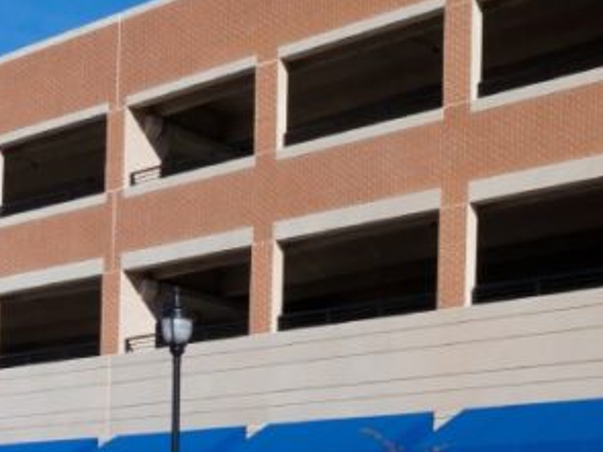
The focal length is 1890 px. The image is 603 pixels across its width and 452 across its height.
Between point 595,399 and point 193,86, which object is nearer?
point 595,399

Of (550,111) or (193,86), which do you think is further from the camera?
(193,86)

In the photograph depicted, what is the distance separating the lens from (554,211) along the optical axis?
33.6 meters

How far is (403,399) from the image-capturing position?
31.6 m

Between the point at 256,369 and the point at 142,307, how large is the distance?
480cm

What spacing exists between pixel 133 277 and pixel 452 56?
10.1 meters

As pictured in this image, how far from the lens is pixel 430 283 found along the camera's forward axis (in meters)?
39.0

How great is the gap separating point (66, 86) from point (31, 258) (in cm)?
375

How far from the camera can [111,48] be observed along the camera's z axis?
1576 inches

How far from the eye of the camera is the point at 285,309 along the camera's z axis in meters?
41.8

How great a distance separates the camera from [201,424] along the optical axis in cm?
3597

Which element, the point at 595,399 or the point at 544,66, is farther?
the point at 544,66

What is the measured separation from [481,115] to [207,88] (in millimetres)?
8374

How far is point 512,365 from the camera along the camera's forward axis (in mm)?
29778

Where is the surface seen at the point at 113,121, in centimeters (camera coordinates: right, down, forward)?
(-382, -214, 3969)

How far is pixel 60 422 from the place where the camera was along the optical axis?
130ft

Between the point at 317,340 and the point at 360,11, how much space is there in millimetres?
5905

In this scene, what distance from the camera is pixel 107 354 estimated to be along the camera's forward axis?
38495 millimetres

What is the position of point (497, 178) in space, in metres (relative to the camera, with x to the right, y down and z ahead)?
(3.18, -0.77, 30.60)

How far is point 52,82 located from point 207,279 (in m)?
5.36

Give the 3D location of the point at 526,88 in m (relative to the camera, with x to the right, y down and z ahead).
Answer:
(3.62, -2.22, 30.38)

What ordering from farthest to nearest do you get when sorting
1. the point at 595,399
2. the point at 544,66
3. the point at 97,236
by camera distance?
1. the point at 97,236
2. the point at 544,66
3. the point at 595,399

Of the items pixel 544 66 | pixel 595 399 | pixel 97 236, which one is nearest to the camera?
pixel 595 399
